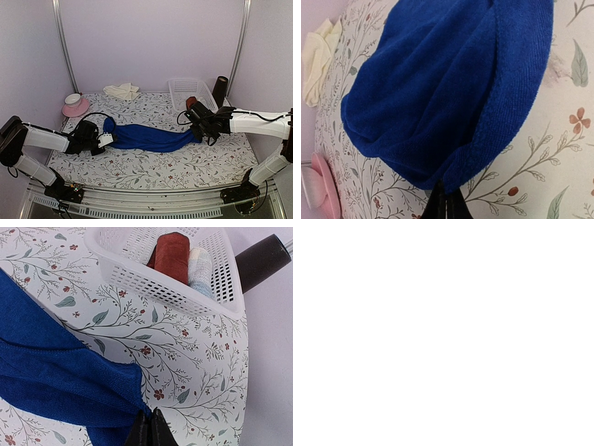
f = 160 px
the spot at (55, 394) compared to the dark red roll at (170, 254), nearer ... the spot at (55, 394)
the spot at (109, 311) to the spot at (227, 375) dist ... 0.283 meters
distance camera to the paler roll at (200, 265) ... 0.269 meters
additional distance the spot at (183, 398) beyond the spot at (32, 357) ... 0.087 meters
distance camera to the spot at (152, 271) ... 0.166 meters
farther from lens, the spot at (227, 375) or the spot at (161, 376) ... the spot at (227, 375)
